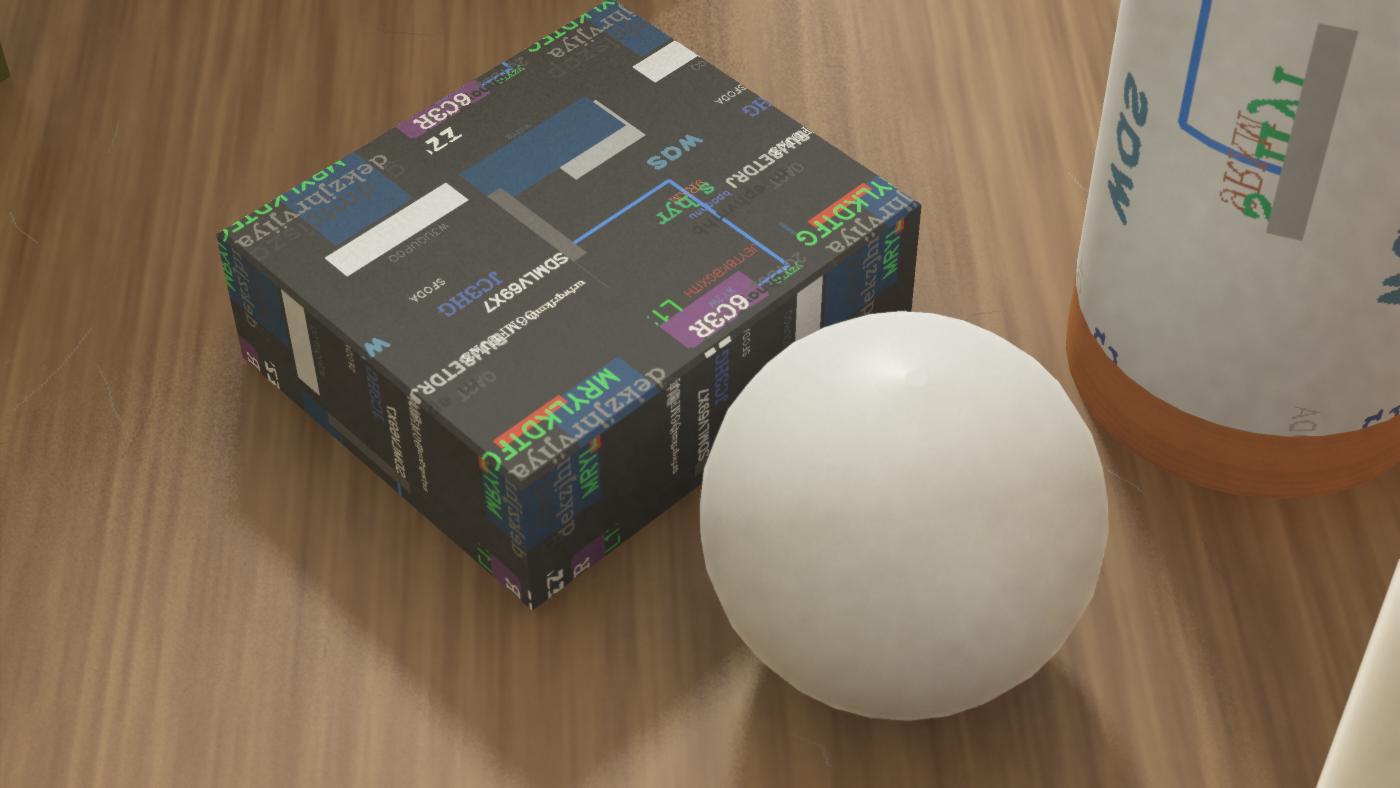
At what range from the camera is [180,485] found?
364mm

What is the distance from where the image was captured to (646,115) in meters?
0.378

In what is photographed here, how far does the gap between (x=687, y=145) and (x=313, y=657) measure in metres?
0.101

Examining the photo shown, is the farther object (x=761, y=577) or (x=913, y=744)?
(x=913, y=744)

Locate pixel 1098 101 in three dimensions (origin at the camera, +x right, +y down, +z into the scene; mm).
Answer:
(73, -54, 425)

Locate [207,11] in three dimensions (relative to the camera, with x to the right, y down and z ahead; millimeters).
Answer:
(-94, -73, 443)

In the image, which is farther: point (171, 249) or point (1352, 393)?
point (171, 249)

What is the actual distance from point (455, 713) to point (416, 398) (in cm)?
4.6

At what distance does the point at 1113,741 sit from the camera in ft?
1.090

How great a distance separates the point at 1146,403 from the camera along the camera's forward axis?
0.359 metres

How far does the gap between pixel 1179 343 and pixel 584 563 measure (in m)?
0.095

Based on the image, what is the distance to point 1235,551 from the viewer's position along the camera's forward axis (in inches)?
13.98

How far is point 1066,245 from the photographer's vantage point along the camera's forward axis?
1.312 feet

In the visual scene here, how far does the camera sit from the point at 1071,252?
399 mm

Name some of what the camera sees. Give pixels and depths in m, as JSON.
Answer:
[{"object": "box", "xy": [561, 288], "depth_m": 0.351}]

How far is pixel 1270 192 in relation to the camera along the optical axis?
317mm

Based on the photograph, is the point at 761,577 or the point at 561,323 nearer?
the point at 761,577

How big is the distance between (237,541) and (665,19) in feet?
0.465
